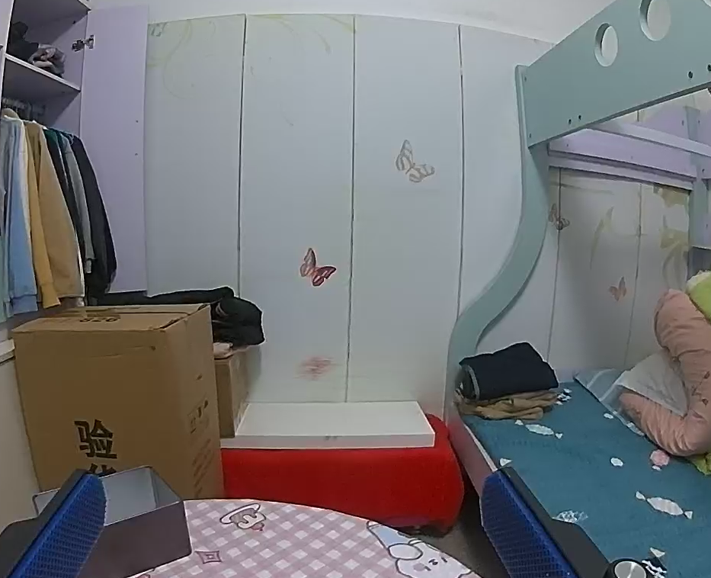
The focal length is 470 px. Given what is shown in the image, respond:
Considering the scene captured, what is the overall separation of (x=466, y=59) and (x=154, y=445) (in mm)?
1656

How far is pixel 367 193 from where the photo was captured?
1.649 meters

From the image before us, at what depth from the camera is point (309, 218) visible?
1.646 meters

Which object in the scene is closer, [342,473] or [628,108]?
[628,108]

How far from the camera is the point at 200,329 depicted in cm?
116.2

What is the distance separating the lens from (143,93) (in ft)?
4.867

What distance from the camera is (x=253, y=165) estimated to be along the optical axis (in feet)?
5.278

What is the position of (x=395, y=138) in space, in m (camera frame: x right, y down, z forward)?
(0.153, -0.540, 1.633)

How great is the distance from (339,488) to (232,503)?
3.101ft

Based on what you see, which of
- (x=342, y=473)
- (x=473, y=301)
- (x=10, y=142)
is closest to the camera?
(x=10, y=142)

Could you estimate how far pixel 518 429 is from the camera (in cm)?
135.8

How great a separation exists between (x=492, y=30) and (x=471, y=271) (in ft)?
3.184

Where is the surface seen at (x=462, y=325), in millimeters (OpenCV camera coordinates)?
(396, 126, 1699)

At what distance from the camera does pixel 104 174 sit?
148.3 cm

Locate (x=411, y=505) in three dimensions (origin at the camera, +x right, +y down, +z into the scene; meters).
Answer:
(0.194, 0.688, 1.403)

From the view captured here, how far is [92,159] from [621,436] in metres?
2.027

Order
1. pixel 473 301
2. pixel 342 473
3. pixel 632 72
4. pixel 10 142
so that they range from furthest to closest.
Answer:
pixel 473 301
pixel 342 473
pixel 10 142
pixel 632 72

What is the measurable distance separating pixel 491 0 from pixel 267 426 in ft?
6.039

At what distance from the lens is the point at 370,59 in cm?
159.4

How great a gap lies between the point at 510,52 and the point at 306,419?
1584 millimetres

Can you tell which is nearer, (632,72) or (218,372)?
(632,72)

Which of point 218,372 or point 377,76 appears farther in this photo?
point 377,76

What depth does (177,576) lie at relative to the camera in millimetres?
365
